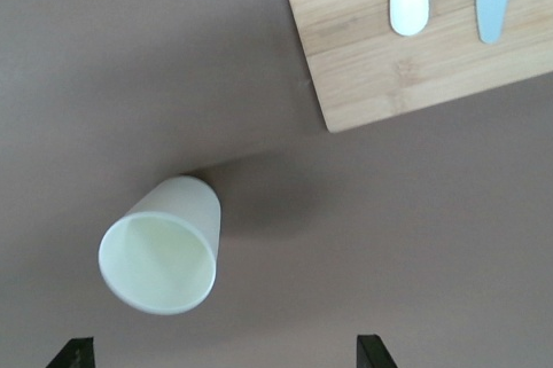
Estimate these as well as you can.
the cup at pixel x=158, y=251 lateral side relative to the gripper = Left
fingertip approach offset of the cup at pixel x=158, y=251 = 6.7 in
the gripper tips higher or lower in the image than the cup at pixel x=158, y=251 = Lower
